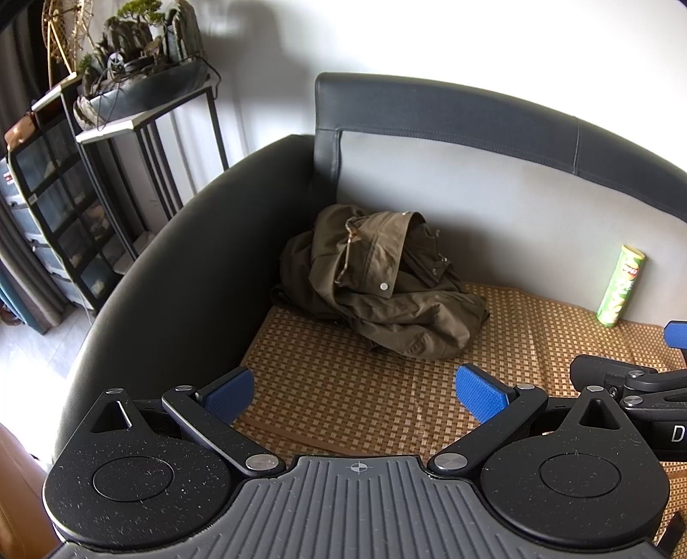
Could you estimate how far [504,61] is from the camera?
1.658 ft

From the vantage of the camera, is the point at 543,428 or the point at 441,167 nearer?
the point at 543,428

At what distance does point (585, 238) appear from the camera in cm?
60.0

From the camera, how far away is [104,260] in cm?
114.3

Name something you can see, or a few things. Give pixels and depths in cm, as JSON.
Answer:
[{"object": "dark armrest", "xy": [185, 275], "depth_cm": 49.6}, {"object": "planter", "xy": [129, 86], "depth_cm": 46.2}, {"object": "olive-green jacket", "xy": [378, 284], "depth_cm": 57.5}]

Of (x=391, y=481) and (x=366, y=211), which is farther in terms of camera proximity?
(x=366, y=211)

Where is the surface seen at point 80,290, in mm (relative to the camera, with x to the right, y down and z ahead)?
(-1200, -7, 1035)

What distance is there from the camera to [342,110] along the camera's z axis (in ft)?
2.093

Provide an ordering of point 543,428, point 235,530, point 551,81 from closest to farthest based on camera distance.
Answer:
point 235,530
point 543,428
point 551,81

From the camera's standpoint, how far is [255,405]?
513mm

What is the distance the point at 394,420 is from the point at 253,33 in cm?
94.8

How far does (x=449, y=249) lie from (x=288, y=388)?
484 mm

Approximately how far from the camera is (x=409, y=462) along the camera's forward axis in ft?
0.198

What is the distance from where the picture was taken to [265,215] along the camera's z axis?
2.153ft

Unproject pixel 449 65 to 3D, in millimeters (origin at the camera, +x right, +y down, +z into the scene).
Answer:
(220, -506, 557)

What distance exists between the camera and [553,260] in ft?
2.161

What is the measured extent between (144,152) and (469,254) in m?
0.810

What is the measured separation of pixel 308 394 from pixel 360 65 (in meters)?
0.725
